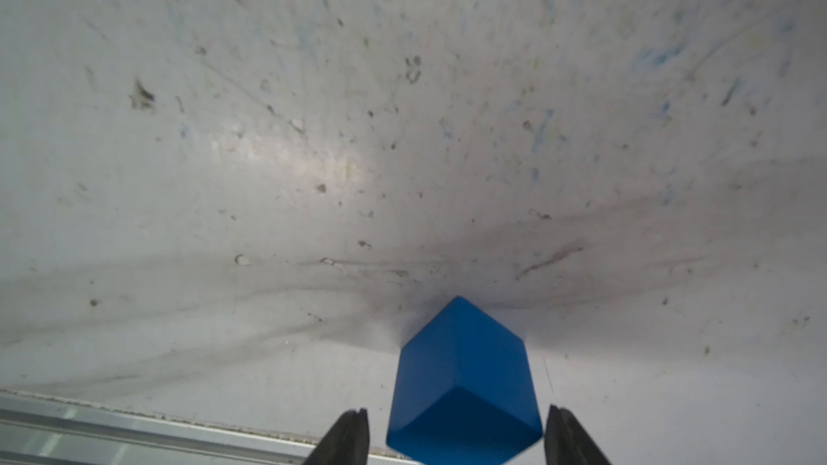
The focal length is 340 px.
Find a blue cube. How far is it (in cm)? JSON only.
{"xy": [465, 395], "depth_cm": 8.2}
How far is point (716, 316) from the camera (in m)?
0.110
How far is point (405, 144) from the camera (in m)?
0.084
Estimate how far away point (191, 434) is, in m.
0.140
